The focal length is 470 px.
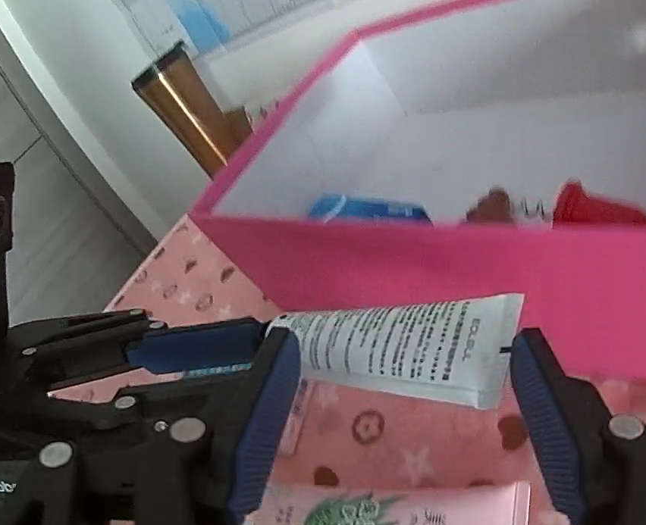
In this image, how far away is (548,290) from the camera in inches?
5.97

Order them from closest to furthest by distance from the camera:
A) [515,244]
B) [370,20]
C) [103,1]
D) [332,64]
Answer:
[515,244] < [332,64] < [370,20] < [103,1]

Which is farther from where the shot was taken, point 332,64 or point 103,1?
point 103,1

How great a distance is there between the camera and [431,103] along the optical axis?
419mm

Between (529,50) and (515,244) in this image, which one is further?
(529,50)

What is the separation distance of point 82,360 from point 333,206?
0.230 m

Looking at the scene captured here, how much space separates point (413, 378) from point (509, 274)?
6.1cm

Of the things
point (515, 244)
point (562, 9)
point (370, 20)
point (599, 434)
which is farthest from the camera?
point (370, 20)

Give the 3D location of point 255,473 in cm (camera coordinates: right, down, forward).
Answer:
(-1.4, 4.0, 8.1)

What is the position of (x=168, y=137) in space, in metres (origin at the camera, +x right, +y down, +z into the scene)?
(-0.363, -0.277, 1.010)

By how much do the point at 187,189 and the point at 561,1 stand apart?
1.073 metres

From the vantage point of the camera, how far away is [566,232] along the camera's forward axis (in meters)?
0.124

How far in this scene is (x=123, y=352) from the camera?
188mm

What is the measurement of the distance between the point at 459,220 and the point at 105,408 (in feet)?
0.827

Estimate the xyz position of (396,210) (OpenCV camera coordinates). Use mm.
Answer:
(50, -35, 312)

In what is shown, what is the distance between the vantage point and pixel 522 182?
29.5cm

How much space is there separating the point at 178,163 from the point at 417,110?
80.2 centimetres

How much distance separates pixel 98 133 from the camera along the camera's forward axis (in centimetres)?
131.5

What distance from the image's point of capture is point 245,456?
7.9 centimetres

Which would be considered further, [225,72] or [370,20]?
[225,72]

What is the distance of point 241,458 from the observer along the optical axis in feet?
0.254

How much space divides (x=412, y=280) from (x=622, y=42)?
24.5 centimetres

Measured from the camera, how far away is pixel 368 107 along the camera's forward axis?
42.1 centimetres
